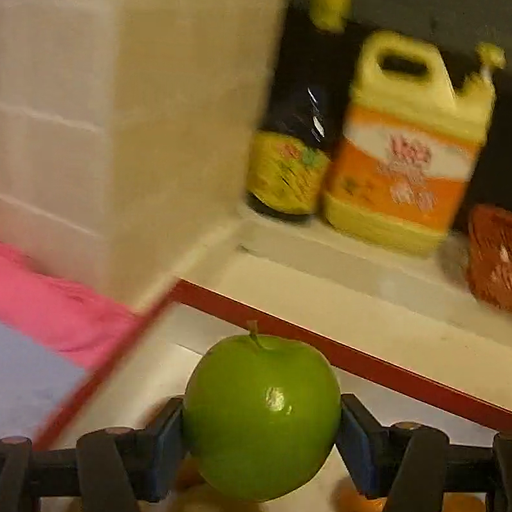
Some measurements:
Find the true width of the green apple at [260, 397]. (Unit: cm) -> It's about 4.3 cm across.
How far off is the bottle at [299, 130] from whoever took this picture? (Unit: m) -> 0.481 m, roughly.
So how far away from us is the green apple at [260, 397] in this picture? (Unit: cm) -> Roughly 12.0 cm.
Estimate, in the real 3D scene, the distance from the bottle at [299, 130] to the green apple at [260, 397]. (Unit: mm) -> That's roughly 412 mm.
